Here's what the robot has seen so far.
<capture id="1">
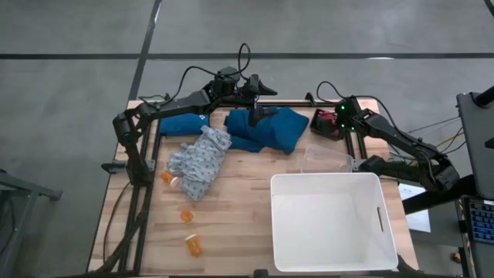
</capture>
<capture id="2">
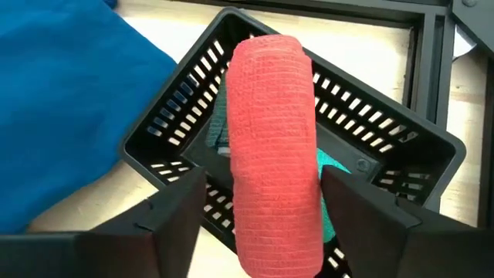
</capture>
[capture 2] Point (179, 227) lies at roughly 74 mm from the camera.
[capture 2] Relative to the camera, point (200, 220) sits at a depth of 96 mm.
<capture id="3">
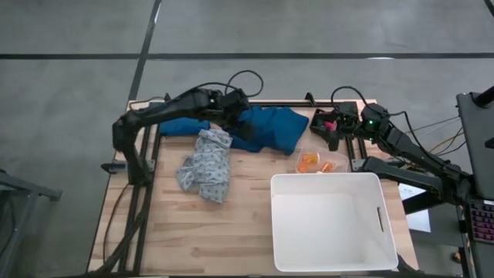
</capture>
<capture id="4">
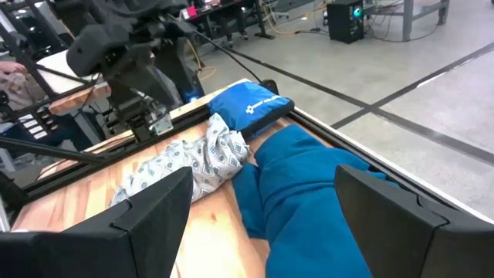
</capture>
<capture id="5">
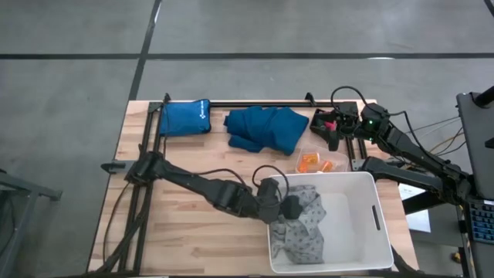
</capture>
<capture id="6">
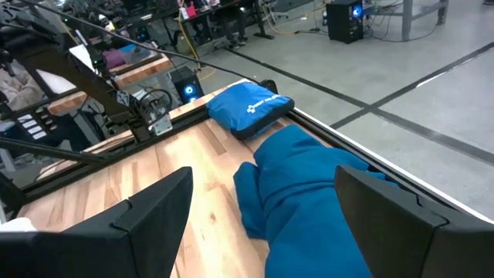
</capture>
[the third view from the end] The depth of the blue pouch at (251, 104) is 603 mm.
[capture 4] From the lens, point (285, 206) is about 345 mm away.
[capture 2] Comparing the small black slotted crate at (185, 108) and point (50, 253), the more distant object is the small black slotted crate at (185, 108).
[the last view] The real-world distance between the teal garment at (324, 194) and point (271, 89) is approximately 520 mm.
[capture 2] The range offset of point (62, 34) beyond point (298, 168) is 83 mm.
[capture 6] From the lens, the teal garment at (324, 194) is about 333 mm away.
